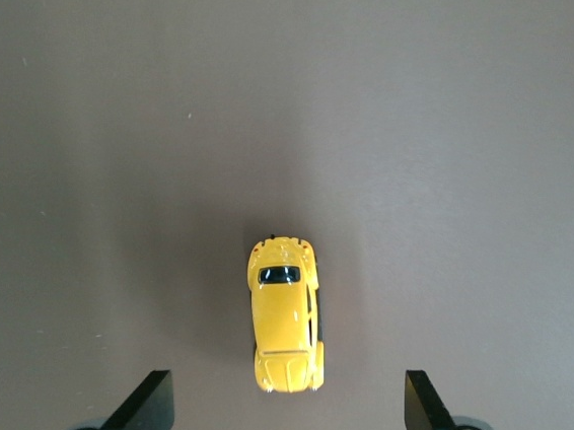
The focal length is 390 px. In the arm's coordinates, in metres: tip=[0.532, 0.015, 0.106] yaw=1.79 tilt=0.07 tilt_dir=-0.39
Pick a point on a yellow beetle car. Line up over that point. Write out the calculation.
Yellow beetle car: pixel (283, 273)
Where the gripper would land: (302, 313)
Error right in the image ≈ -0.011 m
Error up in the image ≈ 0.024 m
Image right, in the arm's axes = (cos(yaw), sin(yaw)) = (cos(1.79), sin(1.79)) = (-0.217, 0.976)
Image up, in the arm's axes = (-sin(yaw), cos(yaw)) = (-0.976, -0.217)
Move = error right × image right + error up × image up = -0.011 × (-0.217, 0.976) + 0.024 × (-0.976, -0.217) = (-0.021, -0.016) m
Target = tip + move = (0.532, 0.015) + (-0.021, -0.016) = (0.511, -0.001) m
Distance to move = √((-0.021)² + (-0.016)²) = 0.026 m
Lined up before the move (within 0.02 m)? 0.026 ≥ 0.02, so no
